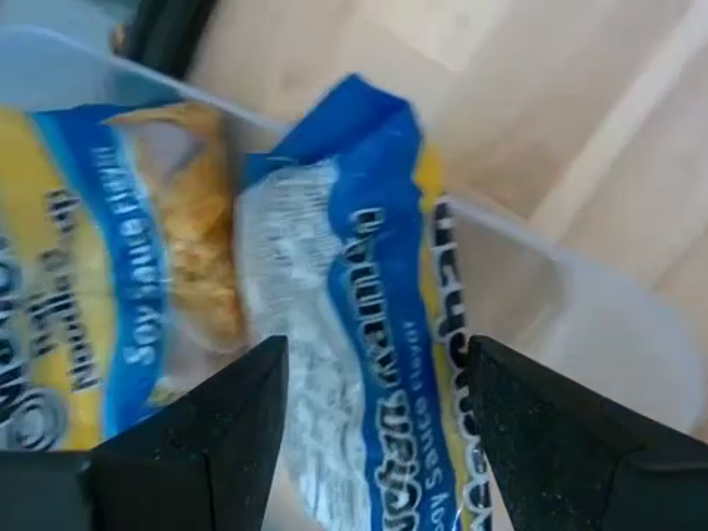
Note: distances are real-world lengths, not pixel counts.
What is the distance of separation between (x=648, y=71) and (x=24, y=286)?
194mm

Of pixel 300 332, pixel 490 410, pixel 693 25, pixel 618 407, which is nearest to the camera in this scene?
pixel 618 407

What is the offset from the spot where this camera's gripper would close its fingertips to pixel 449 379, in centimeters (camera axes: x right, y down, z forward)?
(1.7, 0.6, 0.0)

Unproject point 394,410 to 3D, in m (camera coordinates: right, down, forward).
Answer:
(0.009, 0.033, 0.109)

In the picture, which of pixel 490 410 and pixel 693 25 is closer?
pixel 490 410

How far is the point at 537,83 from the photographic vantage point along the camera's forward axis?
0.16 metres

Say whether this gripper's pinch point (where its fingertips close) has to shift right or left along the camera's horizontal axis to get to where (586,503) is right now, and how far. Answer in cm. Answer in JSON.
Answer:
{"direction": "right", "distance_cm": 2.6}

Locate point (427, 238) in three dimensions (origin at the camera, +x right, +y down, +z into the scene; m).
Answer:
(0.016, -0.006, 0.106)

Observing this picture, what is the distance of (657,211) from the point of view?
15.9 cm

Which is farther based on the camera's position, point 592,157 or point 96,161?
point 592,157

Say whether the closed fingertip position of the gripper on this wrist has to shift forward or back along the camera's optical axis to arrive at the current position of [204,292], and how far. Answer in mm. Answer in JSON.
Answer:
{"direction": "forward", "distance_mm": 47}

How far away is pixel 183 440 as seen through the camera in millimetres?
60

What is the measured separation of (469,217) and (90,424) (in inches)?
5.72

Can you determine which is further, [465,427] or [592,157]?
[592,157]

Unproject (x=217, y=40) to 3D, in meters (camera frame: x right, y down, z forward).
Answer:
(-0.056, -0.092, 0.193)

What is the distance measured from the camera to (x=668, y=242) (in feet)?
0.52

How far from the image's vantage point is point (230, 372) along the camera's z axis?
0.273 ft

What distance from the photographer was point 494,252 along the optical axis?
17.7 centimetres

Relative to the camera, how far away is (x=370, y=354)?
0.354 ft

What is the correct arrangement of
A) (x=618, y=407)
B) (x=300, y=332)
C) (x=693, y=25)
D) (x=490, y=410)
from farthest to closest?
1. (x=693, y=25)
2. (x=300, y=332)
3. (x=490, y=410)
4. (x=618, y=407)

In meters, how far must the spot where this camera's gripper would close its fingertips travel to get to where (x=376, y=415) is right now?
0.01

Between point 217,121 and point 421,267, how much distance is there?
0.11 meters

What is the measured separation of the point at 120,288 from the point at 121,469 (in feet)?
0.39

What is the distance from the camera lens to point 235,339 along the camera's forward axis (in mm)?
161

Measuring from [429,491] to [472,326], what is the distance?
83 mm

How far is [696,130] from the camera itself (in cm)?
15.2

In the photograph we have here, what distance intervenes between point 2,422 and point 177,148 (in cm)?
9.4
